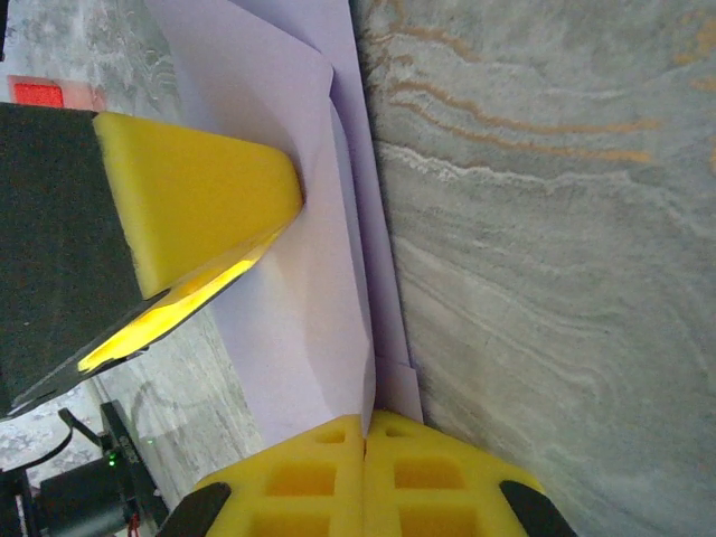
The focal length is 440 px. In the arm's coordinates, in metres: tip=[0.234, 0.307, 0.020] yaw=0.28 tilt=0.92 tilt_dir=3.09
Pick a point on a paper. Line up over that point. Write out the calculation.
Paper: pixel (294, 318)
Where the gripper would land: (382, 426)
Offset right in the picture ≈ -0.033 m
Offset up in the picture ≈ 0.018 m
Picture right, in the arm's axes = (cos(yaw), sin(yaw)) = (cos(0.28), sin(0.28)) = (0.961, 0.276)
Picture up, in the arm's axes = (-sin(yaw), cos(yaw)) = (-0.276, 0.961)
Move = offset right · picture right + offset up · picture up = -0.033 · (0.961, 0.276) + 0.018 · (-0.276, 0.961) = (-0.037, 0.008) m
Target = tip + move = (0.234, 0.307) + (-0.037, 0.008) = (0.197, 0.315) m
Length of the move = √((-0.037)² + 0.008²) = 0.038 m
Lined up before moving (within 0.02 m)? 0.038 ≥ 0.02, so no
